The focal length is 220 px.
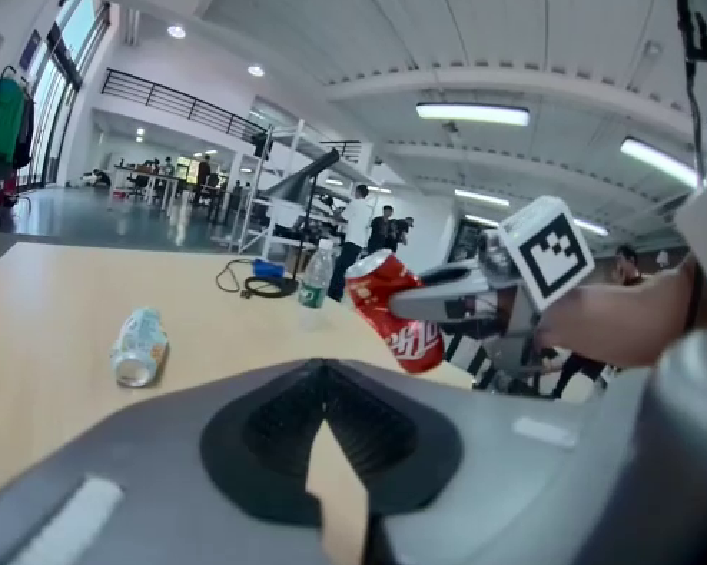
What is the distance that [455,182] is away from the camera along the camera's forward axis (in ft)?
15.346

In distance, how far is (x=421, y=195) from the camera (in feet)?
17.208

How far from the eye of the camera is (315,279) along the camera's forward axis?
19.64 inches

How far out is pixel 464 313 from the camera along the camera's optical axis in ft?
0.634

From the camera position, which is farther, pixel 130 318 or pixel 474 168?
pixel 474 168

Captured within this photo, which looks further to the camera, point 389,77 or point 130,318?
point 389,77

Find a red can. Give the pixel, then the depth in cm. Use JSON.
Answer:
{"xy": [398, 313], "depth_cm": 22.9}

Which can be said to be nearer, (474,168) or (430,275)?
(430,275)

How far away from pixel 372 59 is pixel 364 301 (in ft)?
8.914

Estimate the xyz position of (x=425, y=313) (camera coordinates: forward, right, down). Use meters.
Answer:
(0.210, 0.070, 0.031)

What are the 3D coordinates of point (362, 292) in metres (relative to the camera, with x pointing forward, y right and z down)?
(0.235, 0.010, 0.011)

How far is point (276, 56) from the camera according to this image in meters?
1.530

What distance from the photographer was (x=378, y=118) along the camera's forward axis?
2869 millimetres

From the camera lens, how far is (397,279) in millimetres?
234

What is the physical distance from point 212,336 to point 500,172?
4800 mm

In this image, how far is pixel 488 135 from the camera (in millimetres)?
2421

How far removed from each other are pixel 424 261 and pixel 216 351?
5.651m

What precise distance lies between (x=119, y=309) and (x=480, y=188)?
600.7cm
